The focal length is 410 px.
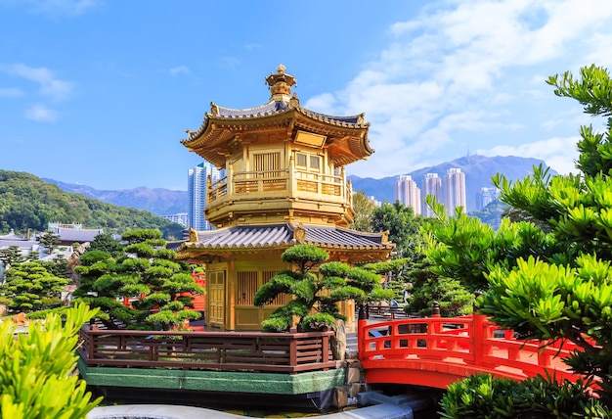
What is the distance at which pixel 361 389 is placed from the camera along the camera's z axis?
934 cm

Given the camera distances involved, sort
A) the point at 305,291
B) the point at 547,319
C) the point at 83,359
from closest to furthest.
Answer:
the point at 547,319
the point at 305,291
the point at 83,359

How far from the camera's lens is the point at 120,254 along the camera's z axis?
1505cm

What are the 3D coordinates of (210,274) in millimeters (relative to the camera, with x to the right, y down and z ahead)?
(-3255, 2220, 13906)

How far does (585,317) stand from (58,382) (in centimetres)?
253

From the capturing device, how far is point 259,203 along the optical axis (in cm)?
1248

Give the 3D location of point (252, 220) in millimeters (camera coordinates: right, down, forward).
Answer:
(-1674, 353, 12797)

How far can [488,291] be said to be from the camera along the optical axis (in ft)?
8.40

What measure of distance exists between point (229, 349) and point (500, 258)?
7.31 meters

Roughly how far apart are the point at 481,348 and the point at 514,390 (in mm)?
4621

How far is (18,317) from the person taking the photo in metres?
25.6

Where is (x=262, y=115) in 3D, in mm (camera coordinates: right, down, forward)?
(-1296, -2810, 12133)

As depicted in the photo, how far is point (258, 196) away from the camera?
12.5 m

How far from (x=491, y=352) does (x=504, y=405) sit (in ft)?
15.9

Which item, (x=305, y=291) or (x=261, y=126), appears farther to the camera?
(x=261, y=126)

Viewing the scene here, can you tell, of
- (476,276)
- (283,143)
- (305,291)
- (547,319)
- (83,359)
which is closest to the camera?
(547,319)

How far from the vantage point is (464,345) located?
8.74m

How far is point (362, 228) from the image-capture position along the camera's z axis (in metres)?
40.1

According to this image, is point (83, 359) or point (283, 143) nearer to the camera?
point (83, 359)

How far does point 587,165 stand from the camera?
3.32 metres

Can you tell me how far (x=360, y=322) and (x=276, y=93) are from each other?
9.47m

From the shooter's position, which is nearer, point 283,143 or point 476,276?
point 476,276

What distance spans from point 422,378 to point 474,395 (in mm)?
5704
